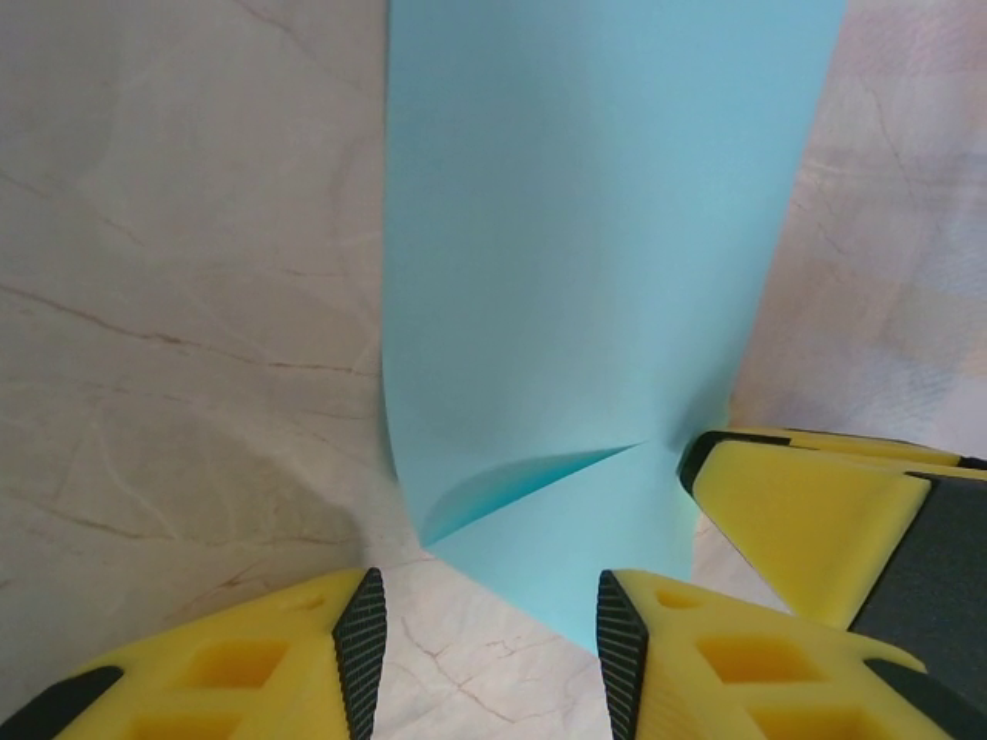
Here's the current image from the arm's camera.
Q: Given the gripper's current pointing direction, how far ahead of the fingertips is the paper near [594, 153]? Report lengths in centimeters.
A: 3.2
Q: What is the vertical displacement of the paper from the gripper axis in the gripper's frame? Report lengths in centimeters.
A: up 6.2
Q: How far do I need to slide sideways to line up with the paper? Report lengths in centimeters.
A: right 1.6
